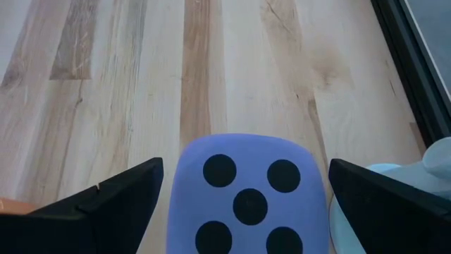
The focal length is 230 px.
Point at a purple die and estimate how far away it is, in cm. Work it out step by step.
Pixel: (248, 207)
Edge pixels: (171, 194), (324, 193)
Span in pixels = √((324 - 171)² + (194 - 193)²) = 153 px
Actual span ≈ 7.8 cm
Depth = focal length · actual span / span in pixels = 230 · 7.8 / 153 = 11.7 cm
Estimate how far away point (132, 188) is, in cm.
7.8
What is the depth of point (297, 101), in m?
0.225
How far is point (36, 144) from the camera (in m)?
0.201
